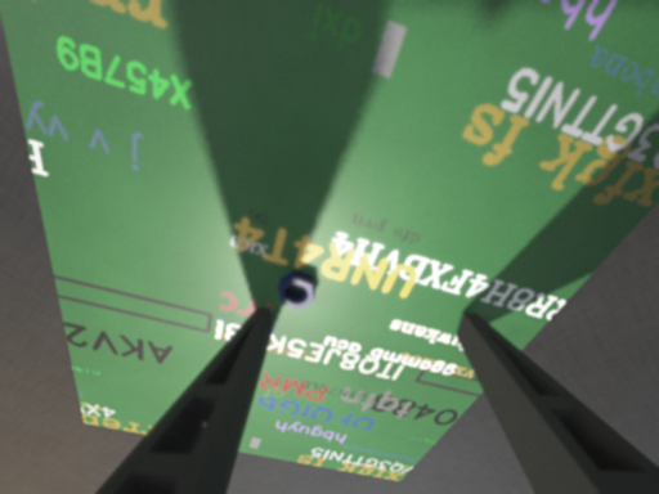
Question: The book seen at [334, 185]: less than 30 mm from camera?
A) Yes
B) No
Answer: B

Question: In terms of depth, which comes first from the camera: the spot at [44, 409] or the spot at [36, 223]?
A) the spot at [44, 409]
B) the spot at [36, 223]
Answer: B

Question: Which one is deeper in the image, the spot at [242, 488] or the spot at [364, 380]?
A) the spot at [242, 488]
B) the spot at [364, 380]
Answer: A

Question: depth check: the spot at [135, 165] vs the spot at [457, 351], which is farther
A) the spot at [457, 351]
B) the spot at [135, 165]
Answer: A

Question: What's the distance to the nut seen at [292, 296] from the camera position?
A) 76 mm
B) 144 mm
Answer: A

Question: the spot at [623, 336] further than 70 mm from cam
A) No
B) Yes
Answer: B

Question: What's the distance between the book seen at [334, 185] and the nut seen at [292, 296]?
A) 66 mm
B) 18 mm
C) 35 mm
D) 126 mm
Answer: C

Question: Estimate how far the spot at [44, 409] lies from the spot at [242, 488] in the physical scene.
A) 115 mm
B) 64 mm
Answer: A

